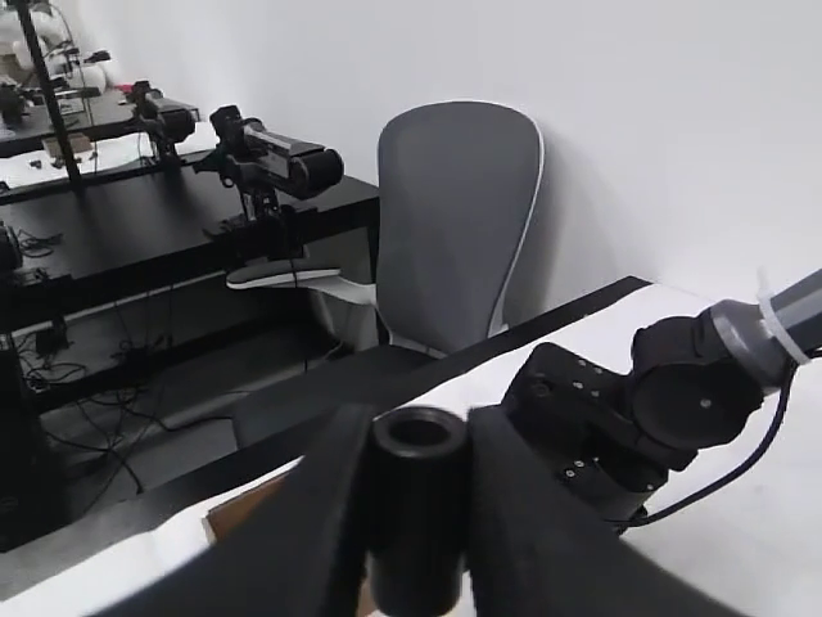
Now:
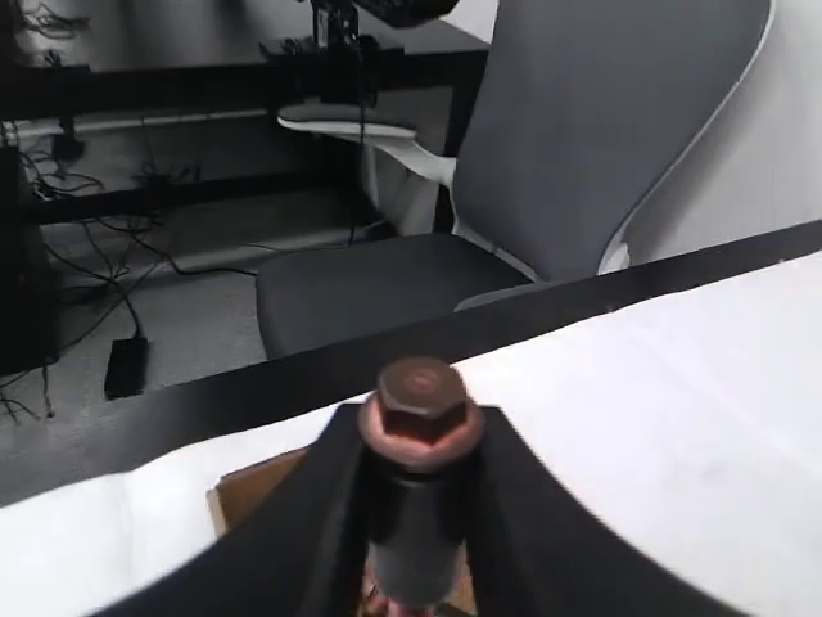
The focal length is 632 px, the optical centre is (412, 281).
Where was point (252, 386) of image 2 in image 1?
[222, 467]
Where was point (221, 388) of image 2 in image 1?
[202, 473]
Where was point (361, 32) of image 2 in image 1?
[281, 203]
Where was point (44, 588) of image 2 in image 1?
[109, 600]
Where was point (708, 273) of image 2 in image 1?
[534, 329]
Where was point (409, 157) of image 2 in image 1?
[340, 290]
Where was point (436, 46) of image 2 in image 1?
[342, 201]
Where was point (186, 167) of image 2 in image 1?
[160, 336]
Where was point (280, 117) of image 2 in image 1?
[228, 281]
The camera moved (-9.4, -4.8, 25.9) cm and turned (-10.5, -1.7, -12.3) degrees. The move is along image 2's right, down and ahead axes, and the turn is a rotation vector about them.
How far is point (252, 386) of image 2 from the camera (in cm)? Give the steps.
In image 1: (222, 467)
Lens distortion: small
With the camera's turn undone = (222, 467) rotated by (10.5, 1.7, 12.3) degrees = (226, 306)
Shift in y = 306 - 386 = -80 px
Pixels from centre = 306 - 281 = 25 px
Depth = (focal length * move down - pixels from centre * move ahead) / shift = (632 * (-4.8) - 25 * 25.9) / (-80) = (-3033.6 - 647.5) / (-80) = -3681.1 / (-80) = 46.0 cm
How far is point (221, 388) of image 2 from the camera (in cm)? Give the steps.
In image 1: (202, 473)
Lens distortion: small
With the camera's turn undone = (202, 473) rotated by (10.5, 1.7, 12.3) degrees = (206, 307)
Shift in y = 307 - 388 = -81 px
Pixels from centre = 307 - 281 = 26 px
Depth = (focal length * move down - pixels from centre * move ahead) / shift = (632 * (-4.8) - 26 * 25.9) / (-81) = (-3033.6 - 673.4) / (-81) = -3707 / (-81) = 45.8 cm
